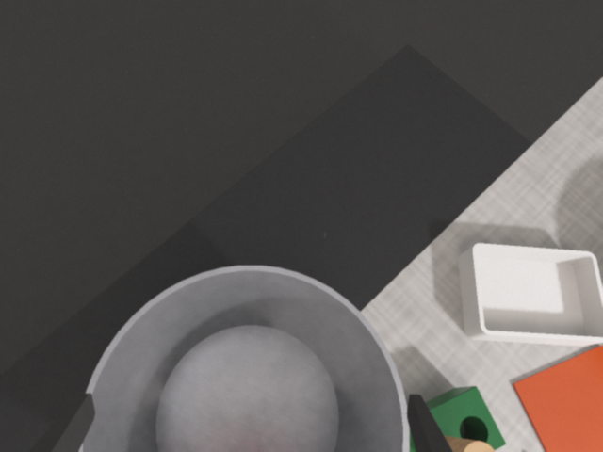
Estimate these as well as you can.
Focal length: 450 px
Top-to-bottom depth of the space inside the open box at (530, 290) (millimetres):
22 mm
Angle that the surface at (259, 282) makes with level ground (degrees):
87°
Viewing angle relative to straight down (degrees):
22°
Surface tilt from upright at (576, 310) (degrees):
89°
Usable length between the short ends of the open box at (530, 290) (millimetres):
92 mm
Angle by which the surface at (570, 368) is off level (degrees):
0°
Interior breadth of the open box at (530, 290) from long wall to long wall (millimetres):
62 mm
